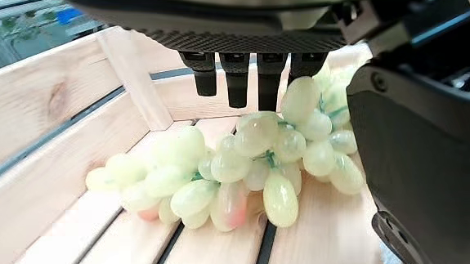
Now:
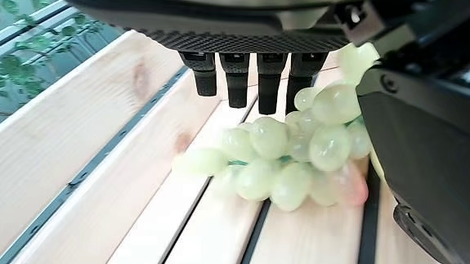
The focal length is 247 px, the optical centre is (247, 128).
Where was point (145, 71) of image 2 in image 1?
[66, 90]
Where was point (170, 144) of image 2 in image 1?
[78, 172]
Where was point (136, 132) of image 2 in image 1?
[39, 155]
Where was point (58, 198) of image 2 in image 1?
out of view
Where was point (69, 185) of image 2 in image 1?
out of view
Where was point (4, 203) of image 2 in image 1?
out of view
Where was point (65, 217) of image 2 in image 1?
out of view
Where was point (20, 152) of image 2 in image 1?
out of view
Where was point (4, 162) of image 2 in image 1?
out of view
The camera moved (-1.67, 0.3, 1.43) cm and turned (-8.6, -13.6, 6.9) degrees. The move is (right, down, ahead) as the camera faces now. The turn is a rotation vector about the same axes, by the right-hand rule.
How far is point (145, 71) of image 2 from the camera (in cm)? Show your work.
Same point in image 1: (66, 90)
Lens distortion: small
With the camera's turn undone = (66, 90) rotated by (8.6, 13.6, -6.9) degrees = (136, 75)
Shift in x = 136 - 145 = -9 px, too small to triangulate
Estimated depth ≈ 26.8 cm
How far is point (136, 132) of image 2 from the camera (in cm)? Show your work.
Same point in image 1: (39, 155)
Lens distortion: small
With the camera's turn undone = (39, 155) rotated by (8.6, 13.6, -6.9) degrees = (127, 134)
Shift in x = 127 - 136 = -9 px, too small to triangulate
Estimated depth ≈ 25.2 cm
